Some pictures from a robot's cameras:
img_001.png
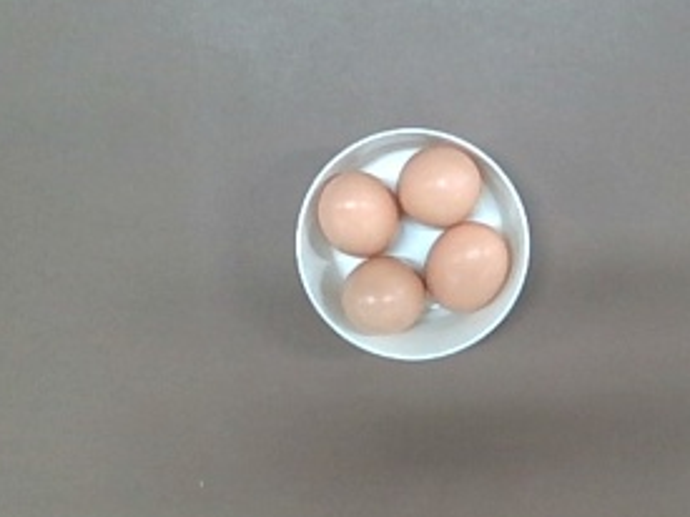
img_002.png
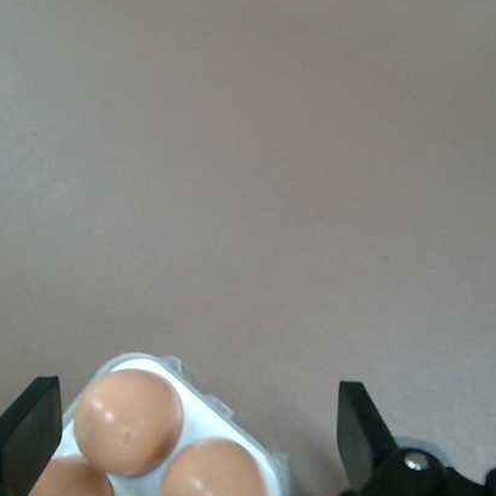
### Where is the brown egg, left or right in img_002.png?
Left

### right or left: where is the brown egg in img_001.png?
Right

